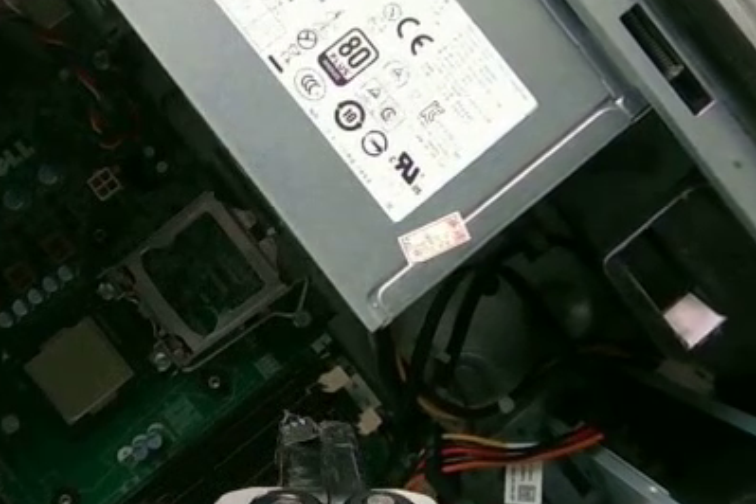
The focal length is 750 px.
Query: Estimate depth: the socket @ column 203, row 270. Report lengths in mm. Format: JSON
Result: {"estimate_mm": 299}
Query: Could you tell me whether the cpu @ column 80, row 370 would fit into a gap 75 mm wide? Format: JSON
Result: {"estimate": true}
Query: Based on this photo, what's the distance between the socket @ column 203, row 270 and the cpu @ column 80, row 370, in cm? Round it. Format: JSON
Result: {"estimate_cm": 6}
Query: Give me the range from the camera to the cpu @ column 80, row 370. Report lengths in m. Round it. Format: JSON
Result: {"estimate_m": 0.29}
